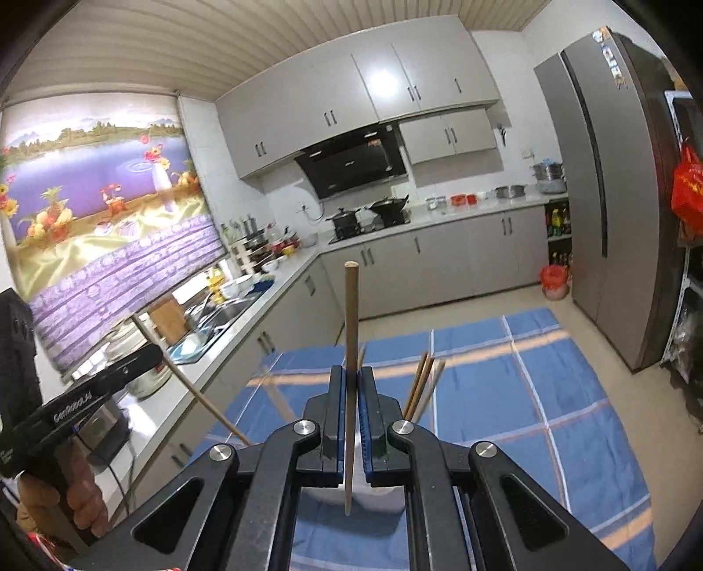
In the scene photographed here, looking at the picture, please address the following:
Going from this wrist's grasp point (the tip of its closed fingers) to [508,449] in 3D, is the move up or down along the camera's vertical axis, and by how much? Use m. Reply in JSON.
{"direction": "down", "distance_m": 0.178}

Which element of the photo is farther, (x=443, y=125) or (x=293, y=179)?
(x=293, y=179)

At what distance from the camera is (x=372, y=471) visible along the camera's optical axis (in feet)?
0.218

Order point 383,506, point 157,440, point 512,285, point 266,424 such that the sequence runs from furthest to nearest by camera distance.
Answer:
point 512,285 > point 157,440 > point 266,424 > point 383,506

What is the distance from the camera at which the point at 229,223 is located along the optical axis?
6.650 feet

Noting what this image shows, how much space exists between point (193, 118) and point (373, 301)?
7.559 ft

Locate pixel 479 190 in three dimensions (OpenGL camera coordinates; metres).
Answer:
(1.260, 1.078, -2.187)

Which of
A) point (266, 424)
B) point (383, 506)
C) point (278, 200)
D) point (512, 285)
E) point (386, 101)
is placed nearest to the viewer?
point (383, 506)

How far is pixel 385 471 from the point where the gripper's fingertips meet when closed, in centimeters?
6.5

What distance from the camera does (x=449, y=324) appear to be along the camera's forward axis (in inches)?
78.13

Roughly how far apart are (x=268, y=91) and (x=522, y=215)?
2420mm

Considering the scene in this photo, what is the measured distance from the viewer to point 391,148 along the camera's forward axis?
203.2cm

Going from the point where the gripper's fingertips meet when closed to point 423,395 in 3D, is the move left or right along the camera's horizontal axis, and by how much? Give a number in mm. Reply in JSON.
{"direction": "right", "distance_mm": 84}

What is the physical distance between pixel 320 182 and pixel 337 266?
0.832 metres

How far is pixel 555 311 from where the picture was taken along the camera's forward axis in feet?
5.217

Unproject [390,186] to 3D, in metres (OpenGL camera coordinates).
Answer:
(0.413, 1.117, -2.361)

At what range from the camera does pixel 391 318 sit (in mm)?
2362

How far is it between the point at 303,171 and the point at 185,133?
45.09 inches

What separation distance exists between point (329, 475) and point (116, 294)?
1.502 m

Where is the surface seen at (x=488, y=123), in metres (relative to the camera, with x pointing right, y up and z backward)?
(1.198, 1.526, -1.670)

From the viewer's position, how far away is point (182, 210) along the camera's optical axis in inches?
59.71

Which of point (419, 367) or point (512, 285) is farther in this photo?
point (512, 285)

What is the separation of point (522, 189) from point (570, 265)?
0.804 meters

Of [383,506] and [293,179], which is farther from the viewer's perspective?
[293,179]

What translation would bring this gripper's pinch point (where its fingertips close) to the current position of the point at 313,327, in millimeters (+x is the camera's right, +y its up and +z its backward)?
(-238, -125, -1767)

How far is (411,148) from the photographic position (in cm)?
193.5

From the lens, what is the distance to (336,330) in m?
2.330
